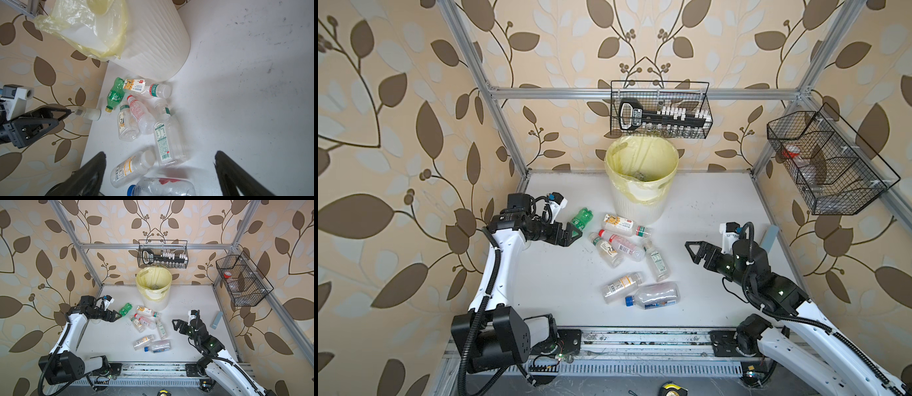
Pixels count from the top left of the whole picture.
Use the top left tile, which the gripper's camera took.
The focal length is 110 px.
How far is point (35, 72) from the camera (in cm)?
57.0
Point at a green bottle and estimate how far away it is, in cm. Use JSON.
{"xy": [114, 95], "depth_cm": 50.6}
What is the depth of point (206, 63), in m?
0.313
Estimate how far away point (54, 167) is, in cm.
57.2
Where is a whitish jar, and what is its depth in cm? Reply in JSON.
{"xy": [90, 114], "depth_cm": 59.9}
